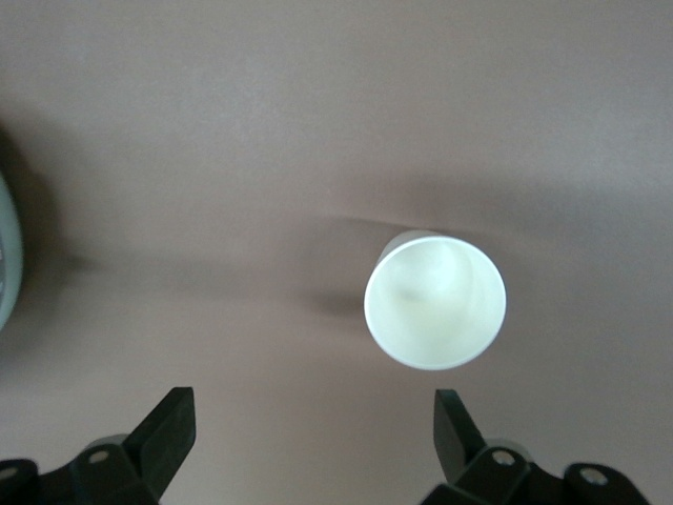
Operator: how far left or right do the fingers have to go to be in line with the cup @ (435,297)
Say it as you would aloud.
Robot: right: eighty-two millimetres
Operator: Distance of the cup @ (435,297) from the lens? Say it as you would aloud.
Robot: three hundred four millimetres
